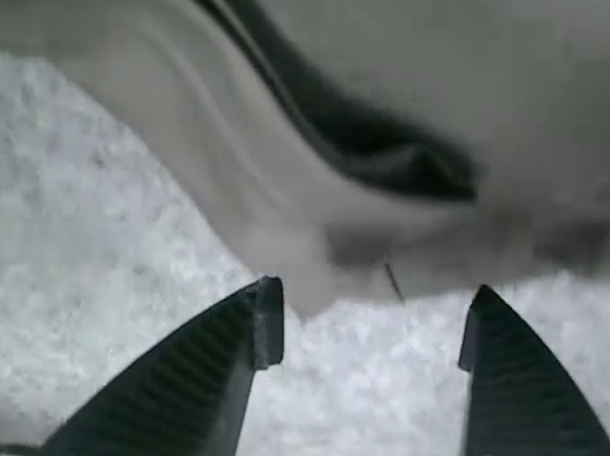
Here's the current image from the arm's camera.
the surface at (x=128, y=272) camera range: 17.2 centimeters
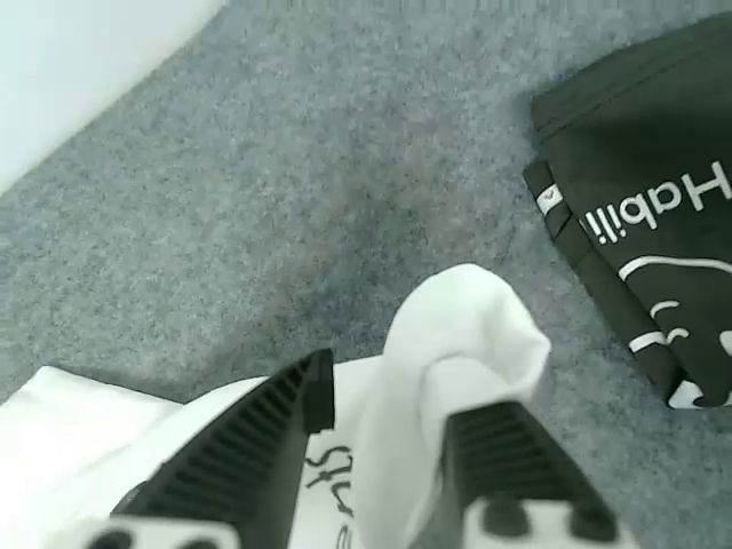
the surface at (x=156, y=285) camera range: 25.5 centimeters
